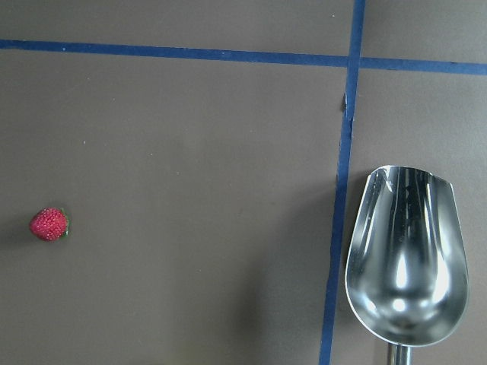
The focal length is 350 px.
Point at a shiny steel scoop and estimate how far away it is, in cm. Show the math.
Pixel: (403, 266)
Edge pixels: (346, 265), (466, 265)
Size in pixels = 466 - 346 = 120 px
Physical size: about 9.9 cm
Distance = focal length * physical size / size in pixels = 350 * 9.9 / 120 = 28.9 cm
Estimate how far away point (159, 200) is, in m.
0.350
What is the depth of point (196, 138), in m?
0.344
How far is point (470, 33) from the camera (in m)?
0.315
